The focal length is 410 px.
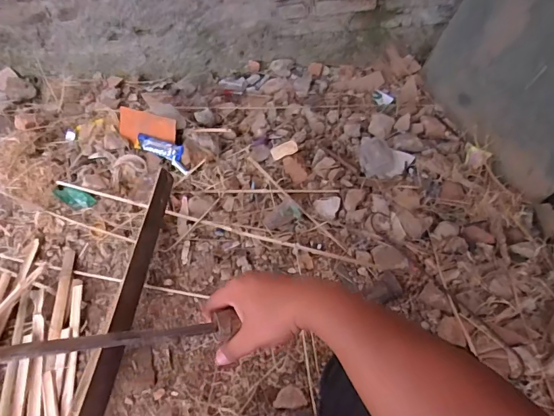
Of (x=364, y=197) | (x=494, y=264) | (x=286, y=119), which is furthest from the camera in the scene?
(x=286, y=119)

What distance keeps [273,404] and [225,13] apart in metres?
1.219

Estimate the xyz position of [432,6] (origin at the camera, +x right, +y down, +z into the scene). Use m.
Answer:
(0.555, -0.719, 1.447)

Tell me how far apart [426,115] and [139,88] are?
40.14 inches

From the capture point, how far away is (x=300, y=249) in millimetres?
1027

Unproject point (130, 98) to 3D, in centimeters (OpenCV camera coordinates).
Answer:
(-51.6, -38.3, 142.6)

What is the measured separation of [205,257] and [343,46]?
3.201 ft

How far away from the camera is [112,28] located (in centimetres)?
140.2

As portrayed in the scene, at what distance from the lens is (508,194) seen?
110.4 cm

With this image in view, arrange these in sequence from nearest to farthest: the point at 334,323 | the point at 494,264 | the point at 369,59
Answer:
1. the point at 334,323
2. the point at 494,264
3. the point at 369,59

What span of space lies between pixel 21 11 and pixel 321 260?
1286mm

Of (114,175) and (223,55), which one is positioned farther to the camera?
(223,55)

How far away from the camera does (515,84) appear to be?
113.0 centimetres

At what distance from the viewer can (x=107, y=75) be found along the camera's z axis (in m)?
1.485

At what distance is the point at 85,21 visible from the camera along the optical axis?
1.370 meters

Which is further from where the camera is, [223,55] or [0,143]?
[223,55]

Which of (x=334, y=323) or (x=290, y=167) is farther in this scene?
(x=290, y=167)

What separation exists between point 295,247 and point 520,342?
0.517 m

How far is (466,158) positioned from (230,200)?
2.364 feet

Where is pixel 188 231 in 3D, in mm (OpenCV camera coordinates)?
(-230, 61, 1059)

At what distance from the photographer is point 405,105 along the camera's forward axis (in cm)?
142.4

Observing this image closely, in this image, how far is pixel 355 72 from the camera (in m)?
1.552

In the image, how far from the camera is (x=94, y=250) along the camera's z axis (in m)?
1.029
